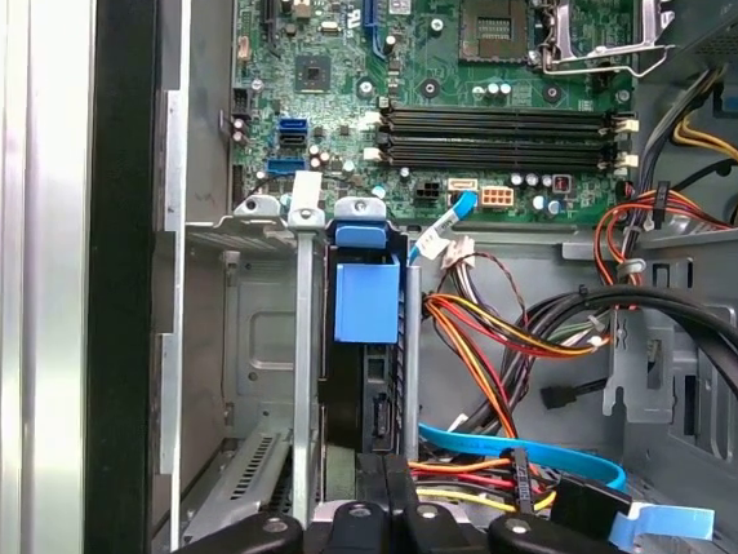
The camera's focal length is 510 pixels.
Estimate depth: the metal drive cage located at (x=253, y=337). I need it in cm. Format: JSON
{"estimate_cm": 32.6}
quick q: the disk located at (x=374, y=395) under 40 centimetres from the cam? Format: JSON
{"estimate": true}
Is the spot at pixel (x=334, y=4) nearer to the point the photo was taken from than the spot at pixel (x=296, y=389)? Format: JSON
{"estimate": false}
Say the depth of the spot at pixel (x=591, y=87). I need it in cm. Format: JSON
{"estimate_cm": 32.0}
